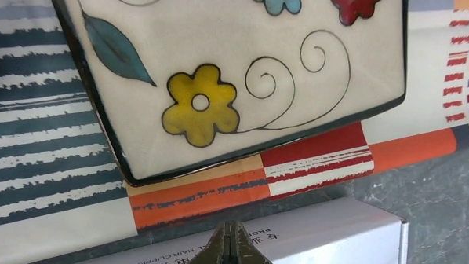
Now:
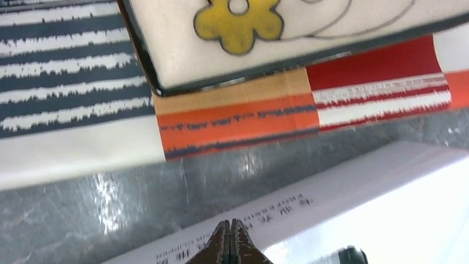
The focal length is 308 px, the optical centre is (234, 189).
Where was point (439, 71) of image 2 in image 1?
[365, 145]
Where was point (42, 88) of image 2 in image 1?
[19, 179]
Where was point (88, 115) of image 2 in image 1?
[64, 201]
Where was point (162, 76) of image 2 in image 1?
[135, 169]
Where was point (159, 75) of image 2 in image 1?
[132, 168]
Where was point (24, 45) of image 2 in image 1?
[0, 141]
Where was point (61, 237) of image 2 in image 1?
out of view
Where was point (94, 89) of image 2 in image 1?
[69, 176]
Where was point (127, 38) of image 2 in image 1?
[100, 131]
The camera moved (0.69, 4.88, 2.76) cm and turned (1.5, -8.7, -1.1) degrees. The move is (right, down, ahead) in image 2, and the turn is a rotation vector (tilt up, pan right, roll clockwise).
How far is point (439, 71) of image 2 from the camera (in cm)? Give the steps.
Match in image 1: (365, 145)
Lens distortion: small
With the camera's turn undone = (365, 145) rotated by (-1.5, 8.7, 1.1) degrees = (425, 153)
Shift in y = 153 - 71 = 82 px
Pixels from centre = 153 - 189 = -36 px
Depth = (focal length × move down - pixels from centre × move ahead) / shift = (308 × 4.88 - (-36) × 2.76) / 82 = (1503.04 - (-99.36)) / 82 = 1602.4 / 82 = 19.5 cm
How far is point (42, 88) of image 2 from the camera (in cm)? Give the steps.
Match in image 1: (19, 179)
Lens distortion: small
With the camera's turn undone = (19, 179) rotated by (-1.5, 8.7, 1.1) degrees = (83, 184)
Shift in y = 184 - 88 = 96 px
Pixels from centre = 184 - 189 = -5 px
Depth = (focal length × move down - pixels from centre × move ahead) / shift = (308 × 4.88 - (-5) × 2.76) / 96 = (1503.04 - (-13.8)) / 96 = 1516.84 / 96 = 15.8 cm
